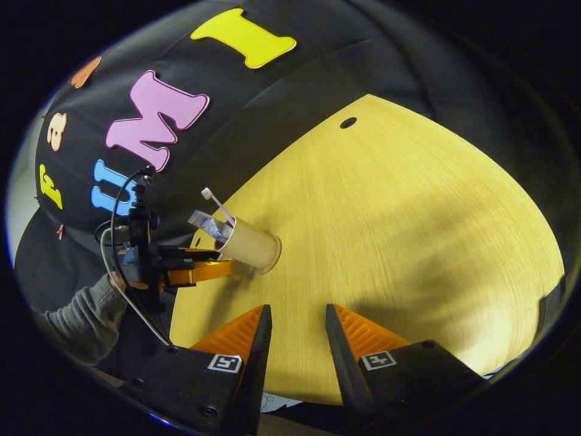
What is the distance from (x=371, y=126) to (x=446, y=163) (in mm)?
223

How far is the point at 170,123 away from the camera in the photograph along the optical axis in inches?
18.33

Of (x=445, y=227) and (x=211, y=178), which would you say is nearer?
(x=445, y=227)

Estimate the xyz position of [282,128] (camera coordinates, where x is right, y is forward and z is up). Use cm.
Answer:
(-2.4, 57.3, 33.3)

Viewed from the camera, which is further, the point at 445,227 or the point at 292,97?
the point at 292,97

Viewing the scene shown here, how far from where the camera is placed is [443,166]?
186 mm

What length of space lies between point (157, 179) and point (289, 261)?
0.662 m

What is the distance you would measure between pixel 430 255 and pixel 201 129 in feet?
2.196

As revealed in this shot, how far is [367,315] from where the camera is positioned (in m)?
0.172

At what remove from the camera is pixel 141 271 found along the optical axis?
0.713 ft

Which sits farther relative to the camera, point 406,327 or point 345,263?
point 345,263

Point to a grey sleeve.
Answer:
(88, 308)

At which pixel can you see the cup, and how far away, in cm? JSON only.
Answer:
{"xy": [252, 243], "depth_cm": 33.0}

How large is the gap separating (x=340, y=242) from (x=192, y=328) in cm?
55.3

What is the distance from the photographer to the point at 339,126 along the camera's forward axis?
0.455 m

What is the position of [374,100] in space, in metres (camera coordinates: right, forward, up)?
(0.232, 0.408, 0.372)

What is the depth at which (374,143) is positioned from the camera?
0.317 m

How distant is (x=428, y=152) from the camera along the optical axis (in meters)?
0.215

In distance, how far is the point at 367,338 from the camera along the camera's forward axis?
0.085 meters
